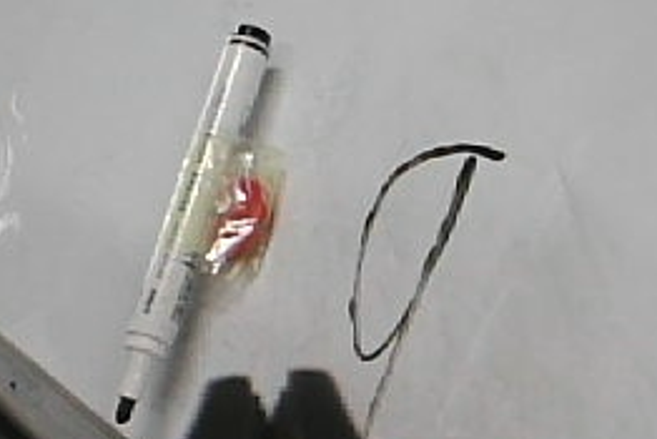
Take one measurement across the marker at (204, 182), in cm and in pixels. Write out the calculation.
True size: about 13.7 cm
Endpoints: (123, 421), (257, 27)
Apparent size = sqrt((257 - 123)^2 + (421 - 27)^2) = 416 px
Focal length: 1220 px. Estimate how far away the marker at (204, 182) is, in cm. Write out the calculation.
Distance from the camera = focal length * true size / apparent size = 1220 * 13.7 / 416 = 40.2 cm
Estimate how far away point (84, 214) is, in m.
0.468
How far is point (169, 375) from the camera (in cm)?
39.9
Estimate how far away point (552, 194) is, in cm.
32.9
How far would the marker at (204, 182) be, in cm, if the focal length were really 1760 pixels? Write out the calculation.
Distance from the camera = focal length * true size / apparent size = 1760 * 13.7 / 416 = 58.0 cm
